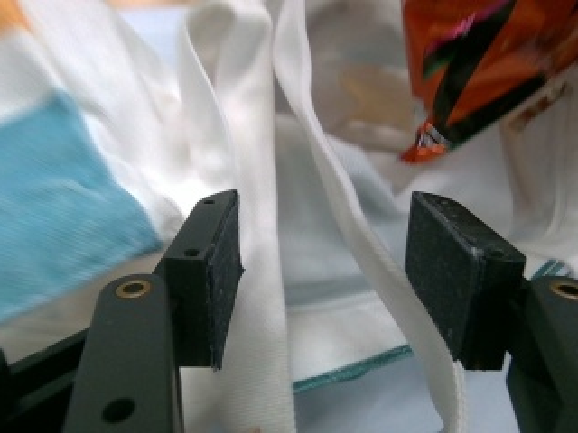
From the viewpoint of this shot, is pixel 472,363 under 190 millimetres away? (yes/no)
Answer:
Yes.
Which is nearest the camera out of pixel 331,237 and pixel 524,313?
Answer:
Pixel 524,313.
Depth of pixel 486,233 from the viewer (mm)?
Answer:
81 millimetres.
